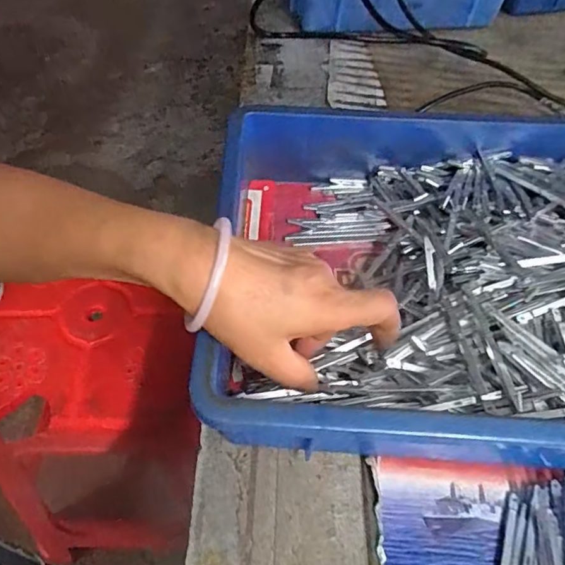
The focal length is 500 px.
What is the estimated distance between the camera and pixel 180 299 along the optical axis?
0.260 meters

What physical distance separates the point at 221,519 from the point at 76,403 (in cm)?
27.6

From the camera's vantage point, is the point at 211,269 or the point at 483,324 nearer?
the point at 211,269

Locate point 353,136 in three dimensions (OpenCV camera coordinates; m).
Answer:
(0.060, -0.130, 0.454)

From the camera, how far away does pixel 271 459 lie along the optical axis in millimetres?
325

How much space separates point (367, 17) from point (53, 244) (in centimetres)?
56.1

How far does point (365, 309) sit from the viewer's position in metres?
0.291

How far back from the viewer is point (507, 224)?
0.398m

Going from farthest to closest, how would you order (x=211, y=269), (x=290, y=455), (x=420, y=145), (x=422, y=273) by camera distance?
1. (x=420, y=145)
2. (x=422, y=273)
3. (x=290, y=455)
4. (x=211, y=269)

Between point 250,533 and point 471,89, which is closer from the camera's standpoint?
point 250,533

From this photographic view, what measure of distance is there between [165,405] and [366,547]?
28.4cm

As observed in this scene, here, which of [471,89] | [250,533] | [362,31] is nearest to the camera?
[250,533]

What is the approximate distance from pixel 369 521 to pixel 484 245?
0.699 feet

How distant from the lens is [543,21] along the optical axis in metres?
0.726

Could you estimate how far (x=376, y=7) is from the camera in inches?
25.73

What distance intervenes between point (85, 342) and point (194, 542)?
0.328 metres

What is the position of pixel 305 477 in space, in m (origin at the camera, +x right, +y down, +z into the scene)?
(0.012, 0.122, 0.320)

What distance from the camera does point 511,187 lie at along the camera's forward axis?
43.1 cm

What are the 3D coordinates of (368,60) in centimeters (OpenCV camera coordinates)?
(10.4, -27.7, 63.7)

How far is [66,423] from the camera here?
1.637ft

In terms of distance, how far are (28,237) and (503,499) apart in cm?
32.2

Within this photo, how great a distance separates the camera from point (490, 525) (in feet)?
1.026

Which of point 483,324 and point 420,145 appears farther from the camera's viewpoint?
point 420,145
